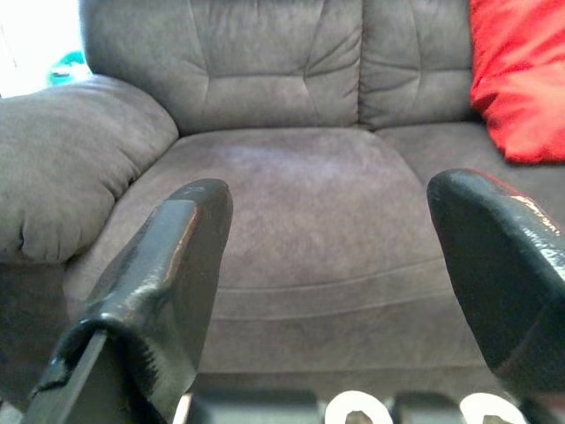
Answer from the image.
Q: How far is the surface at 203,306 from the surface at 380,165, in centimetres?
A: 54.8 centimetres
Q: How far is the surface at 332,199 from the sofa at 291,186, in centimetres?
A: 6.2 centimetres
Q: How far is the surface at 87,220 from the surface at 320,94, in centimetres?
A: 59.1 centimetres
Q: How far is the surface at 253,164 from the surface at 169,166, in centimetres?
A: 15.0 centimetres
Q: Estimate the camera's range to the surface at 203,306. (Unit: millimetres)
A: 74 millimetres
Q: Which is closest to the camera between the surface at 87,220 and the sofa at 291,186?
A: The surface at 87,220
